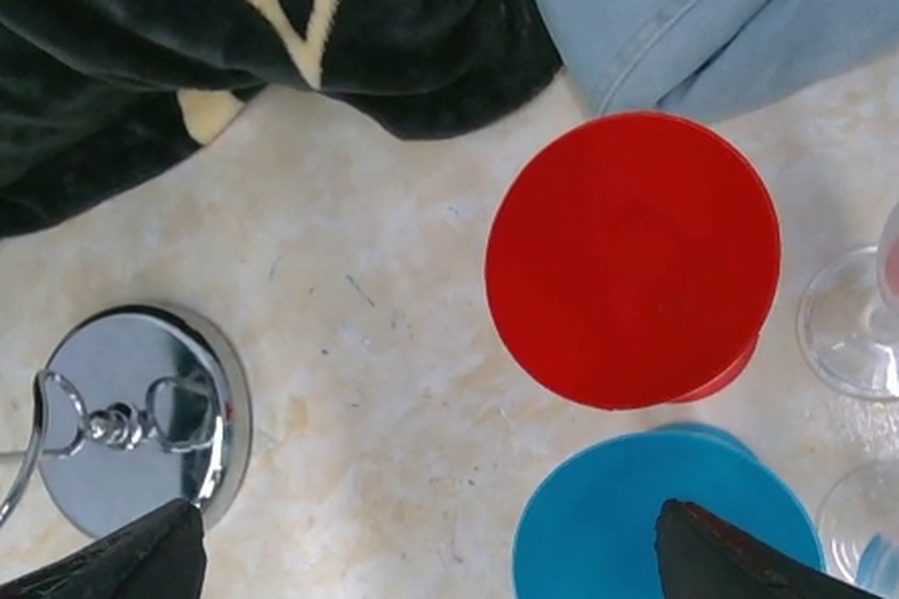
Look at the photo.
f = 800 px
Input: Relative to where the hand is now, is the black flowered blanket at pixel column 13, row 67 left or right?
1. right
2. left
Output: 2.
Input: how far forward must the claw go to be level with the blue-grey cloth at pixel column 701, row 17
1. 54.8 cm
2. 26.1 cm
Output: 2.
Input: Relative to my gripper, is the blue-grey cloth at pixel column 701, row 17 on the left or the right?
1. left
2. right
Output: 2.
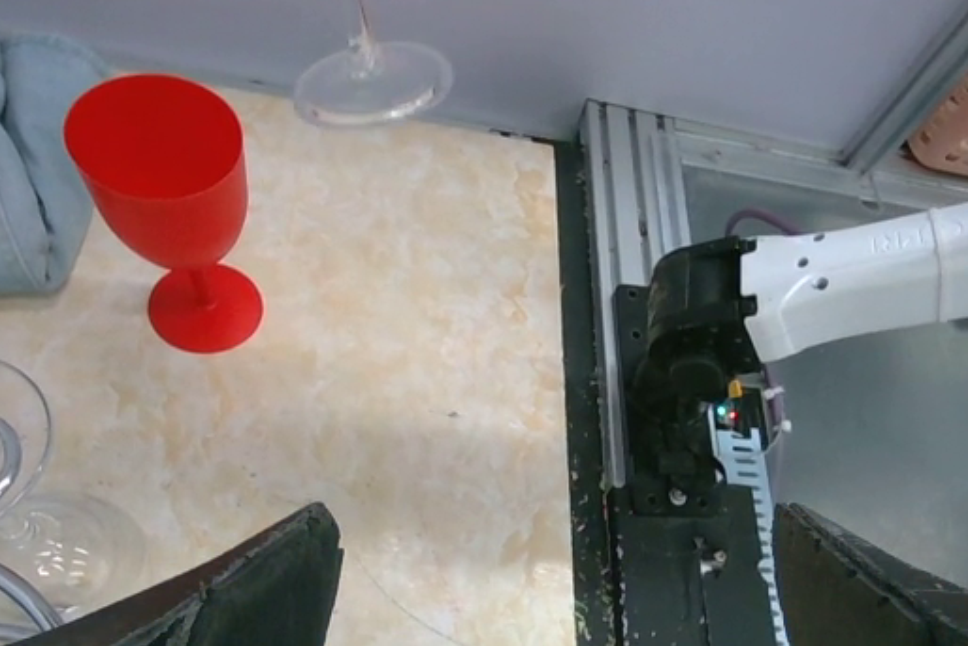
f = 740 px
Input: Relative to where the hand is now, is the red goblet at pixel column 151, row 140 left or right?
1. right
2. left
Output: 2.
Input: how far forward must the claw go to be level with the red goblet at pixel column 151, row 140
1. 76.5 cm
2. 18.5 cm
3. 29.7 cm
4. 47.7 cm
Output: 3.
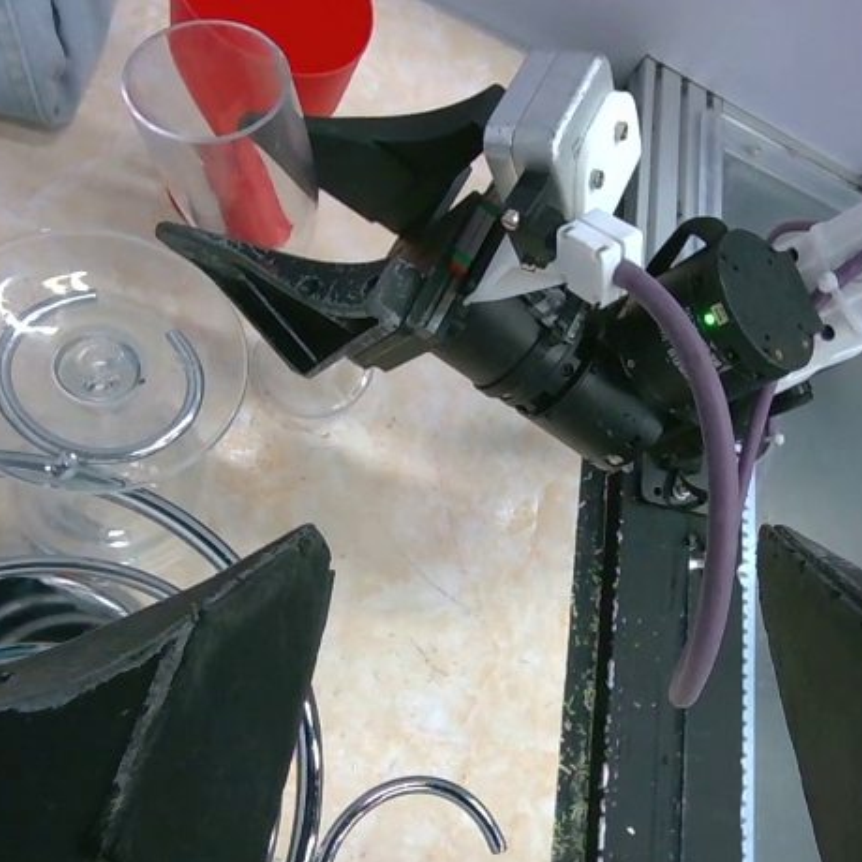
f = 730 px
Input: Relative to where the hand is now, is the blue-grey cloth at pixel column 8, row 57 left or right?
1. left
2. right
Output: 1.
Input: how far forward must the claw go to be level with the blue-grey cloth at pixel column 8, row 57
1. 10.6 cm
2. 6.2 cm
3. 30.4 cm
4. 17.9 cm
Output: 3.
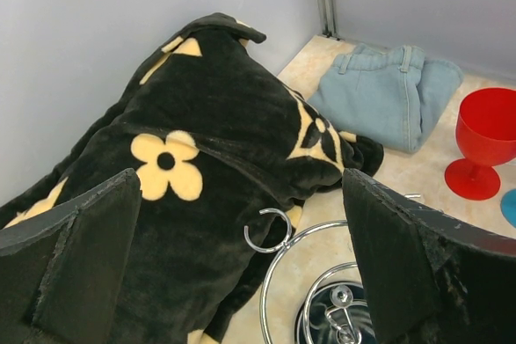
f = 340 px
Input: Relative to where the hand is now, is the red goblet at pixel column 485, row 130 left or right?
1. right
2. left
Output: 1.
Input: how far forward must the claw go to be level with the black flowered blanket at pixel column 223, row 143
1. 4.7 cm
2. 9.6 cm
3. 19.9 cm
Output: 3.
